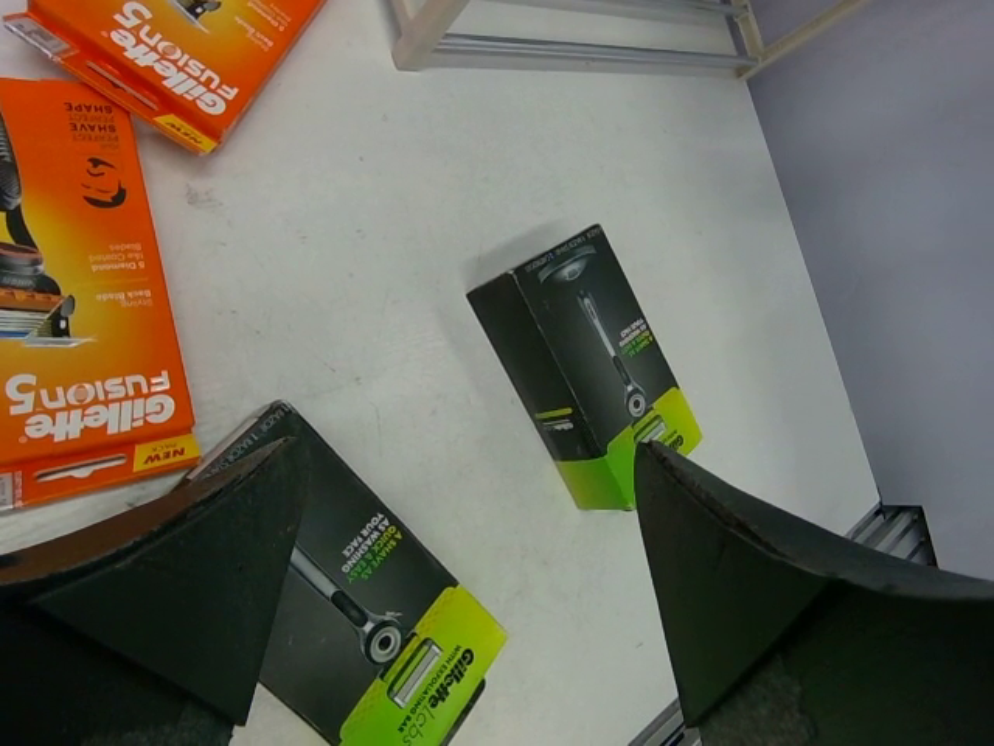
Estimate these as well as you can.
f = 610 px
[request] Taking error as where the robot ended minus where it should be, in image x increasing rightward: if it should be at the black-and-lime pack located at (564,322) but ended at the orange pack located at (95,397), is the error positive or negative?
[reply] negative
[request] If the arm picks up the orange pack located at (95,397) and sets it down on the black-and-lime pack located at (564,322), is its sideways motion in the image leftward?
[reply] no
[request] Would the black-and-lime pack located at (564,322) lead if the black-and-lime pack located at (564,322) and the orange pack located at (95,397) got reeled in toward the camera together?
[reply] no
